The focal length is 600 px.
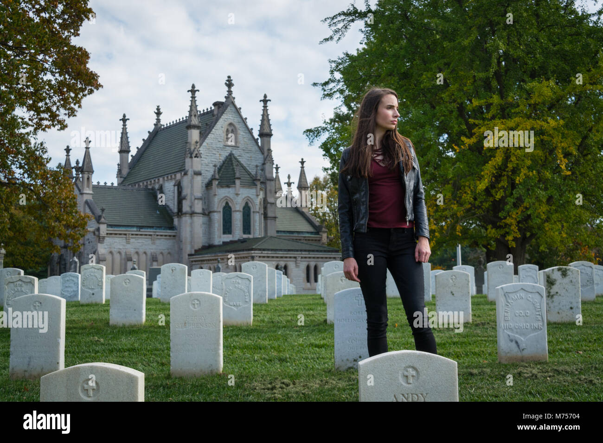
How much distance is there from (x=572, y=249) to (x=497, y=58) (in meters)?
17.6

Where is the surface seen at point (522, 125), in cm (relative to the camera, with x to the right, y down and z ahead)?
(702, -305, 1923)

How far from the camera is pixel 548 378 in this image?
6.61 m

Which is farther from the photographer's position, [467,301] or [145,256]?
[145,256]

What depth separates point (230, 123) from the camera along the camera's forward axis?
5247cm

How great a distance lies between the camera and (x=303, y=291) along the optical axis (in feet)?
142

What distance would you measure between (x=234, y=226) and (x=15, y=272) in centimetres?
3106

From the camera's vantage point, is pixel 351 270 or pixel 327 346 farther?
pixel 327 346

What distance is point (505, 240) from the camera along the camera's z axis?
22.8 meters

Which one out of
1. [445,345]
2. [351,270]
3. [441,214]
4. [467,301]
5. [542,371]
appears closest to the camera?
[351,270]

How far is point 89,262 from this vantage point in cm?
4531

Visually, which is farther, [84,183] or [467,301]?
[84,183]

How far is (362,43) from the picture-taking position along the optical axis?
92.5 ft

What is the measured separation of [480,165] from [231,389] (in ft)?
55.1

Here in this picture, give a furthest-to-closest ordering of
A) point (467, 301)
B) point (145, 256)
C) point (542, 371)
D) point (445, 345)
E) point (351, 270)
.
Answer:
point (145, 256), point (467, 301), point (445, 345), point (542, 371), point (351, 270)

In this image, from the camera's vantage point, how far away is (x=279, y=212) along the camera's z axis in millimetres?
56969

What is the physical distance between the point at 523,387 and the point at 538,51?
1683 cm

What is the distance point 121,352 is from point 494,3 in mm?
17004

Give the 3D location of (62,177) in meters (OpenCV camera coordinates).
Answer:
(-6.14, -1.13, 15.53)

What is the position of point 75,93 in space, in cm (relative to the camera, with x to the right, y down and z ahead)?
(-552, -313, 1475)

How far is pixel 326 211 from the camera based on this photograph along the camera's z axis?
59.5m

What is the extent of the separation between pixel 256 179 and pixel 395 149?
151 feet

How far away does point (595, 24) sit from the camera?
2123 cm
